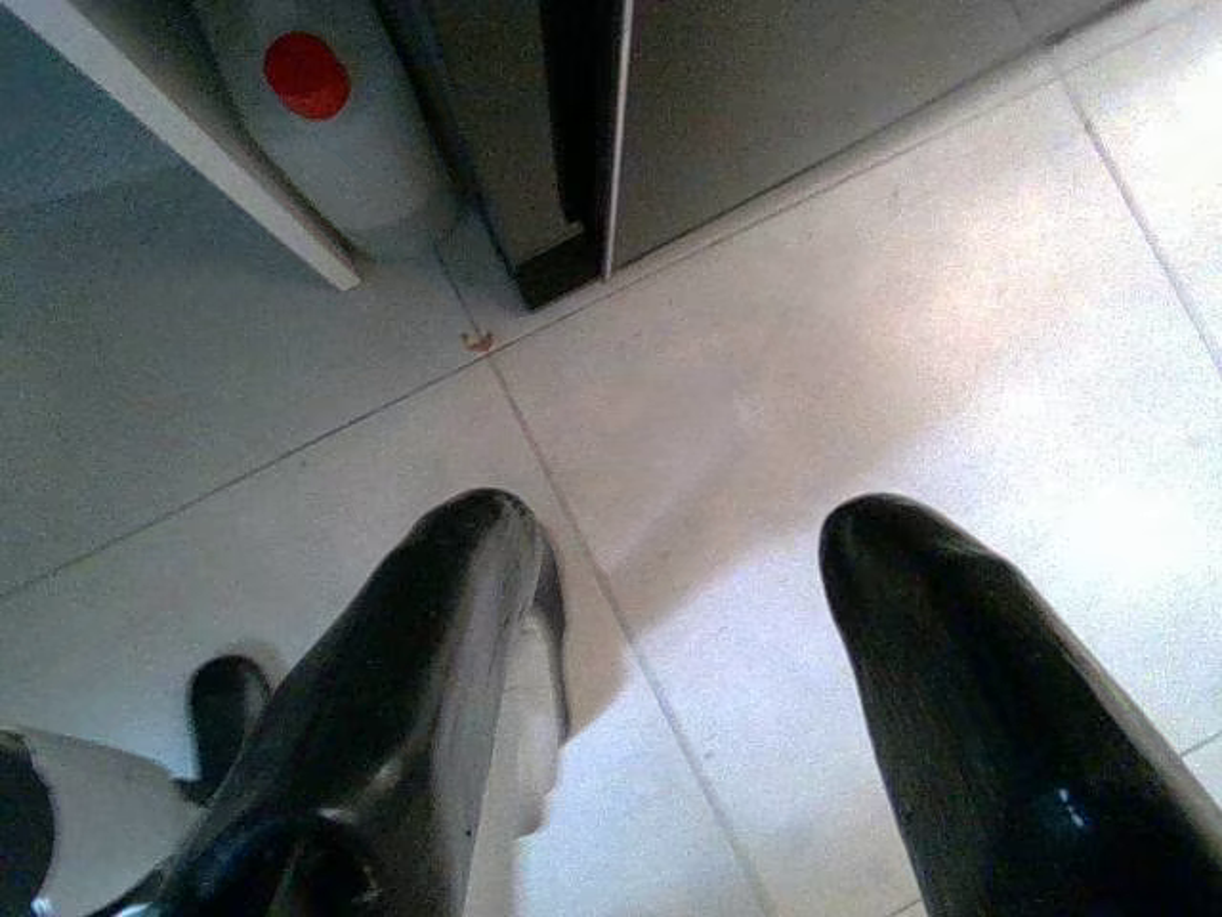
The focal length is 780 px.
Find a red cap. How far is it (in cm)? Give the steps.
Position in the image: (306, 75)
Edges: (280, 103), (333, 50)
Size in pixels = √((333 - 280)² + (103 - 50)²) = 75 px
Actual size ≈ 4.5 cm
Depth = focal length × actual size / size in pixels = 780 × 4.5 / 75 = 46.8 cm
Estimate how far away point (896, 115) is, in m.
0.66
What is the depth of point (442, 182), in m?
0.58
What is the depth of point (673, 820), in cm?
64.5
